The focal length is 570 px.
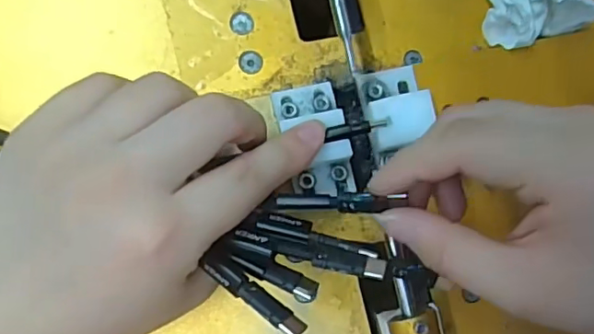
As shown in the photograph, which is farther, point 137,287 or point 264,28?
point 264,28

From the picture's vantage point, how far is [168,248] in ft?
0.592

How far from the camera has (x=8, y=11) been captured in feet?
0.861

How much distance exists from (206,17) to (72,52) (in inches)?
2.26

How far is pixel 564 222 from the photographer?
15.6cm

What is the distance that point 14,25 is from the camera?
0.261 m

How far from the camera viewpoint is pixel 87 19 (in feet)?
0.860

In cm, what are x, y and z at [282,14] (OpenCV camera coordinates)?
(-0.5, -6.8, 26.4)

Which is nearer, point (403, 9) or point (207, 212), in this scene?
point (207, 212)

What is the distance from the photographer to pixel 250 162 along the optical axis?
0.203 meters

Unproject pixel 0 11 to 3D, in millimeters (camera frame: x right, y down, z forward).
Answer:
(-121, -64, 262)

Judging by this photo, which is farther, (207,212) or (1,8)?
(1,8)

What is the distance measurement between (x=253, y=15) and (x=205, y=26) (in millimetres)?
21

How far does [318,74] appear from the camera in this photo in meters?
0.259

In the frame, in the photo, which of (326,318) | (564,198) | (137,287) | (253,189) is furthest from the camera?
(326,318)

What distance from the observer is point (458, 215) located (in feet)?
0.663

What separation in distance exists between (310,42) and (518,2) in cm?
9.5

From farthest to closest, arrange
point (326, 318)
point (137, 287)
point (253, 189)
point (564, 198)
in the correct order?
point (326, 318) > point (253, 189) > point (137, 287) > point (564, 198)

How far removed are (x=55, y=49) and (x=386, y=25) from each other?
0.142 meters

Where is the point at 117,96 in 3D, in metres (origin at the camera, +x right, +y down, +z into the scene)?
(-0.058, -0.023, 0.202)

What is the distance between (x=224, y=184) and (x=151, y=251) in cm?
3.3

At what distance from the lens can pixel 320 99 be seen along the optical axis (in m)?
0.242

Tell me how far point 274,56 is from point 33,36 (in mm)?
99
